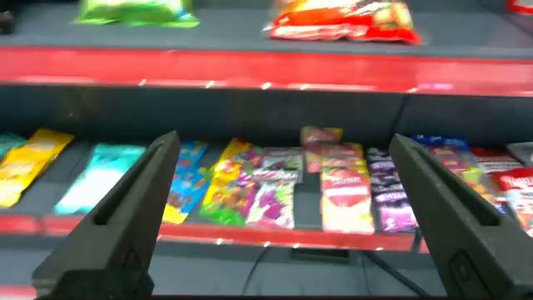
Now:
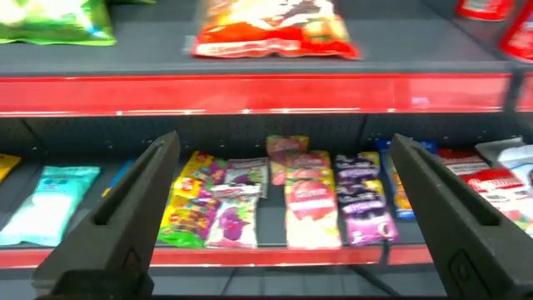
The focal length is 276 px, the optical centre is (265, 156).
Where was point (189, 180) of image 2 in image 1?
[230, 163]
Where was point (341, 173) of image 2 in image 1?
[373, 165]
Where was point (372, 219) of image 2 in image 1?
[405, 208]
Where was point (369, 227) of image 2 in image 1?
[402, 215]
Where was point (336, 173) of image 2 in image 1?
[368, 164]
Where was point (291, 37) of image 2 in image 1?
[361, 23]
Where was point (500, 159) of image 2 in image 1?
[531, 159]
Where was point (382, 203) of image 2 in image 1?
hidden
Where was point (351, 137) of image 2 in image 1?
[385, 131]
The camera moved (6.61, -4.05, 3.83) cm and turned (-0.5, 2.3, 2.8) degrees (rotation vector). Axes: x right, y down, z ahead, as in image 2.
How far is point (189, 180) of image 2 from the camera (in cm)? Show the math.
Same point in image 1: (230, 163)
Lens distortion: small
With the camera's turn undone = (230, 163) rotated by (0.5, -2.3, -2.8) degrees = (219, 163)
Disparity in x = 219 − 189 = 30 px
Pixels from centre = 219 − 265 = -46 px
Depth = (focal length × move right − pixels from centre × move ahead) ÷ disparity = (276 × 6.61 − (-46) × 3.83) ÷ 30 = (1824.36 − (-176.18)) ÷ 30 = 2000.54 ÷ 30 = 66.7 cm
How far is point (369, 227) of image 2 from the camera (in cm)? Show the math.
Same point in image 1: (402, 215)
Lens distortion: small
With the camera's turn undone = (402, 215) rotated by (0.5, -2.3, -2.8) degrees = (391, 205)
Disparity in x = 391 − 369 = 22 px
Pixels from centre = 391 − 265 = 126 px
Depth = (focal length × move right − pixels from centre × move ahead) ÷ disparity = (276 × 6.61 − 126 × 3.83) ÷ 22 = (1824.36 − 482.58) ÷ 22 = 1341.78 ÷ 22 = 61.0 cm
